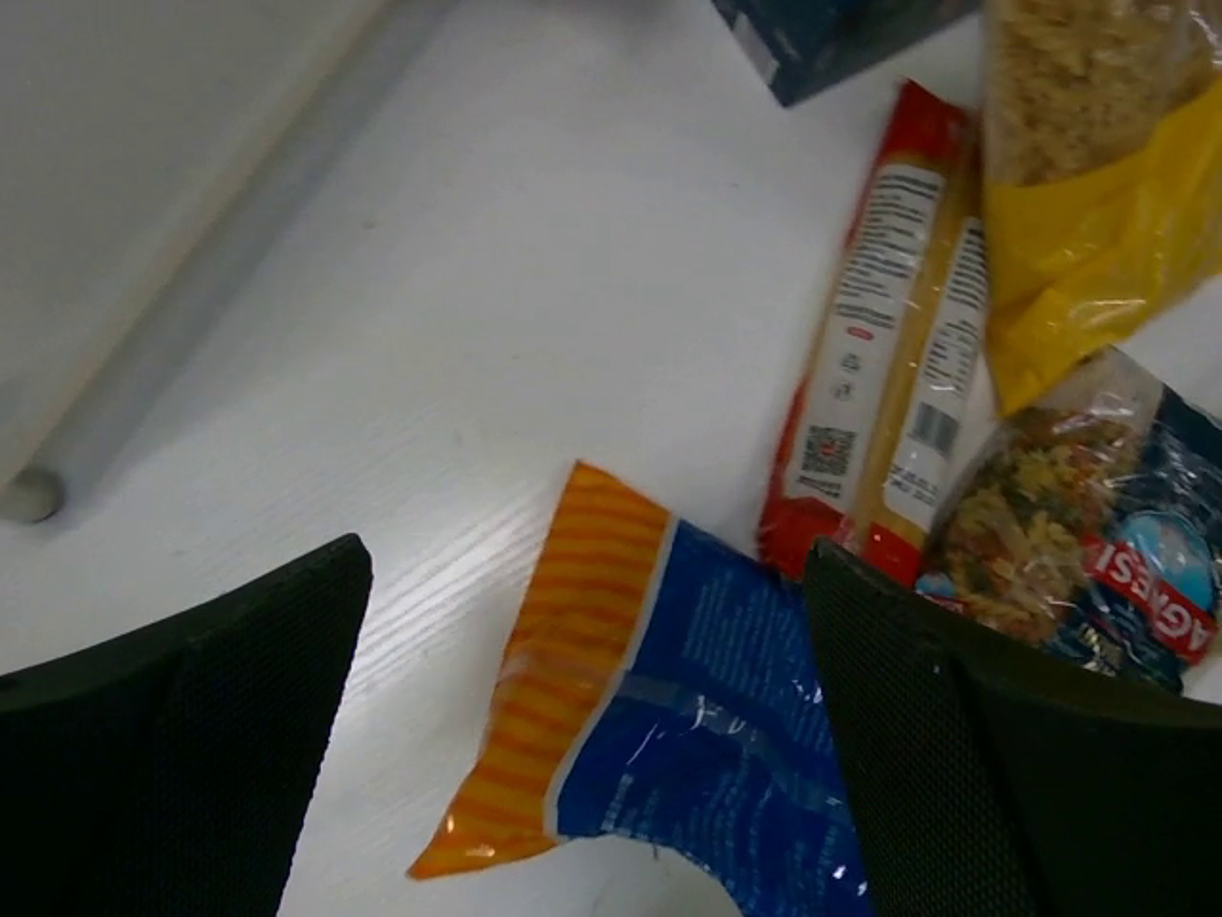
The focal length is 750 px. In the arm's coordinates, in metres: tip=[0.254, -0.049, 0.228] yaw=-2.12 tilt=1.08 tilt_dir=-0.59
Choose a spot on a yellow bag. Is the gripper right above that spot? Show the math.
Yellow bag: at (1104, 86)
Going straight down, the gripper lands at: (566, 584)
Offset right in the image ≈ 0.209 m
Offset up in the image ≈ 0.196 m
Image right, in the arm's axes = (cos(yaw), sin(yaw)) = (cos(-2.12), sin(-2.12)) = (-0.522, -0.853)
Image up, in the arm's axes = (-sin(yaw), cos(yaw)) = (0.853, -0.522)
Move = offset right × image right + offset up × image up = 0.209 × (-0.522, -0.853) + 0.196 × (0.853, -0.522) = (0.058, -0.281) m
New position = tip + move = (0.254, -0.049) + (0.058, -0.281) = (0.312, -0.330) m
Distance to move = √(0.058² + (-0.281)²) = 0.287 m
Lined up (within 0.02 m)? 0.287 ≥ 0.02, so no
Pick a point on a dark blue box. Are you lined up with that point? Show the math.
Dark blue box: at (804, 46)
Going straight down, the gripper lands at: (566, 584)
Offset right in the image ≈ 0.116 m
Offset up in the image ≈ 0.275 m
Image right, in the arm's axes = (cos(yaw), sin(yaw)) = (cos(-2.12), sin(-2.12)) = (-0.522, -0.853)
Image up, in the arm's axes = (-sin(yaw), cos(yaw)) = (0.853, -0.522)
Move = offset right × image right + offset up × image up = 0.116 × (-0.522, -0.853) + 0.275 × (0.853, -0.522) = (0.174, -0.242) m
New position = tip + move = (0.254, -0.049) + (0.174, -0.242) = (0.428, -0.291) m
Distance to move = √(0.174² + (-0.242)²) = 0.298 m
Lined up (within 0.02 m)? 0.298 ≥ 0.02, so no
